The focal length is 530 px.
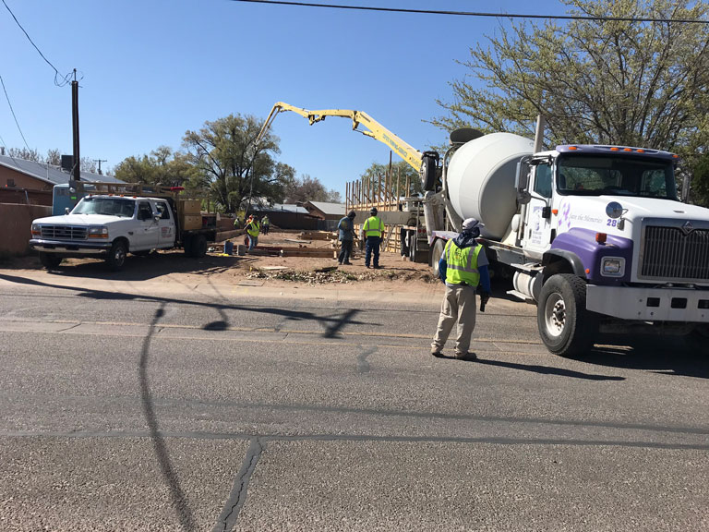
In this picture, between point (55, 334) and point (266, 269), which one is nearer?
point (55, 334)

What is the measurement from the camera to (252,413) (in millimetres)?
4641

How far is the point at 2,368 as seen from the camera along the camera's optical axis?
567 centimetres

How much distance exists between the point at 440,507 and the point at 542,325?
501 cm

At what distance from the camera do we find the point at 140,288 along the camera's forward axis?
39.7ft

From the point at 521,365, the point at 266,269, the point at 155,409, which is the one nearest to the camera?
the point at 155,409

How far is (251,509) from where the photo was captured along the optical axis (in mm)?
3152

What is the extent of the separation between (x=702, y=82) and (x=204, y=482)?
1775 centimetres

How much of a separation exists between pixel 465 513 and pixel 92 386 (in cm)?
381

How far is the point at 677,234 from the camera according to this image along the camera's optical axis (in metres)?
6.63

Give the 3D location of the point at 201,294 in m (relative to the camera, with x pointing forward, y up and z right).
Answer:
(11.59, -0.62, -3.35)

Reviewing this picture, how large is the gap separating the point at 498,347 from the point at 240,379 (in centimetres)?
383

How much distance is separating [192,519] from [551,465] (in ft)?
8.19

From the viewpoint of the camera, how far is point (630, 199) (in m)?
7.71

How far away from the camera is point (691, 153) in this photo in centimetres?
1688

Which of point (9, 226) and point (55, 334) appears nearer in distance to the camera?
point (55, 334)

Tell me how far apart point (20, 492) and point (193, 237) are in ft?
51.6

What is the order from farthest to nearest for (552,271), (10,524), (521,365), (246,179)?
(246,179), (552,271), (521,365), (10,524)

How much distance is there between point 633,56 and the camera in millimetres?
16391

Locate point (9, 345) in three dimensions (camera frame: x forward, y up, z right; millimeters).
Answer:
(6586, -994, -4294)

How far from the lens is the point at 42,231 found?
1395 cm

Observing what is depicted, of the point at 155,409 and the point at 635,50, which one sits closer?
the point at 155,409

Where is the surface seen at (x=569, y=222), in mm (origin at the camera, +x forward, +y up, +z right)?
(8031, 666, 3259)
